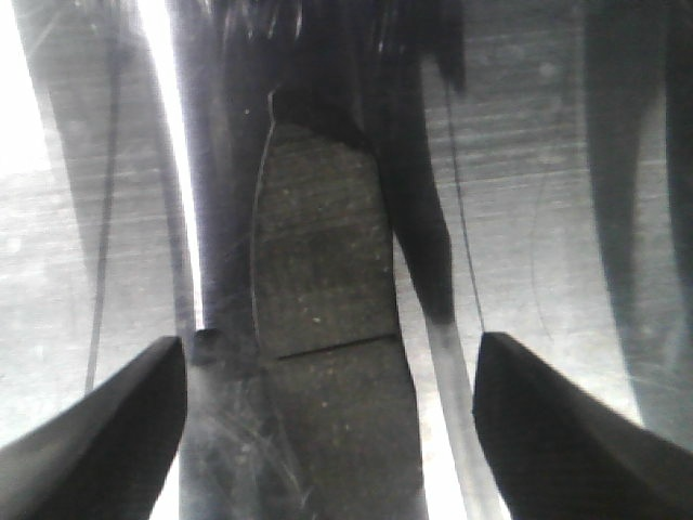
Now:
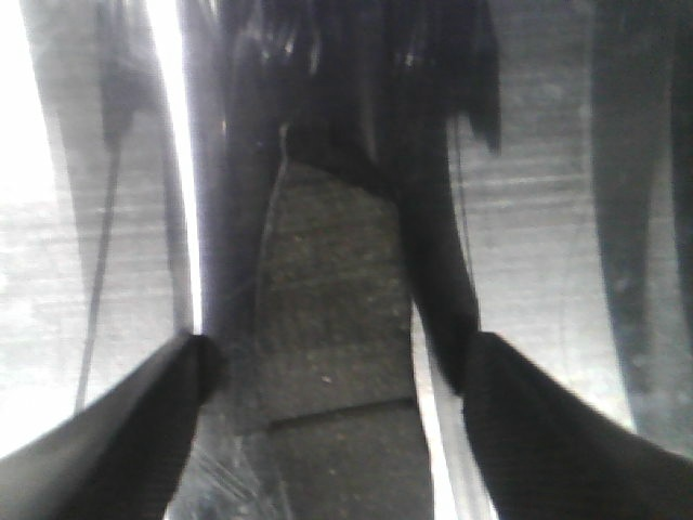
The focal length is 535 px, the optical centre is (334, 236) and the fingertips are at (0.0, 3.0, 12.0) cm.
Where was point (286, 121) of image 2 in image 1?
[272, 88]
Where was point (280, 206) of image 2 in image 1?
[269, 163]
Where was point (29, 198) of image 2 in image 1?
[39, 167]
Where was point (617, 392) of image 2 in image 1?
[587, 328]
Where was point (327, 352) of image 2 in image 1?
[316, 294]
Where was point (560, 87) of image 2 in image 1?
[523, 48]
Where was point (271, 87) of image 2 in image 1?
[258, 57]
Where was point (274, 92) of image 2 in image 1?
[261, 62]
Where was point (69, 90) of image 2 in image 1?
[74, 66]
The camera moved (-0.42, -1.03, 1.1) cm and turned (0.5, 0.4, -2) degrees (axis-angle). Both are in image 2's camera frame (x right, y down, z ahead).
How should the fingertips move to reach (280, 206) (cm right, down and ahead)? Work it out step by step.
In image 1: (269, 163)
Lens distortion: small
Without the rotation = (269, 163) rotated by (-0.5, -0.4, 2) degrees = (268, 165)
Parallax in y = 165 − 206 = -41 px
Pixels from centre = 165 − 236 = -71 px
Depth = (focal length × move down − pixels from centre × move ahead) / parallax = (535 × (-1.03) − (-71) × 1.1) / (-41) = (-551.05 − (-78.1)) / (-41) = -472.95 / (-41) = 11.5 cm
Right of the camera = (x − centre x) × depth / focal length = (280 − 334) × 11.5 / 535 = -1.2 cm
Down from the camera = (y − centre y) × depth / focal length = (206 − 236) × 11.5 / 535 = -0.6 cm
From the fingertips = (right, down, depth) − fingertips = (-1.2, -0.6, 11.5) − (0.0, 3.0, 12.0) = (-1.2, -3.6, -0.5) cm
Is that point where the fingertips would close? no
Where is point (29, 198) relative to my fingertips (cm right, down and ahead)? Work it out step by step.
In image 1: (39, 167)
Lens distortion: small
Without the rotation = (39, 167) rotated by (-0.5, -0.4, 2) degrees = (37, 161)
Parallax in y = 161 − 198 = -37 px
Pixels from centre = 161 − 236 = -75 px
Depth = (focal length × move down − pixels from centre × move ahead) / parallax = (535 × (-1.03) − (-75) × 1.1) / (-37) = (-551.05 − (-82.5)) / (-37) = -468.55 / (-37) = 12.7 cm
Right of the camera = (x − centre x) × depth / focal length = (29 − 334) × 12.7 / 535 = -7.2 cm
Down from the camera = (y − centre y) × depth / focal length = (198 − 236) × 12.7 / 535 = -0.9 cm
From the fingertips = (right, down, depth) − fingertips = (-7.2, -0.9, 12.7) − (0.0, 3.0, 12.0) = (-7.2, -3.9, 0.7) cm
Is that point where the fingertips would close? no
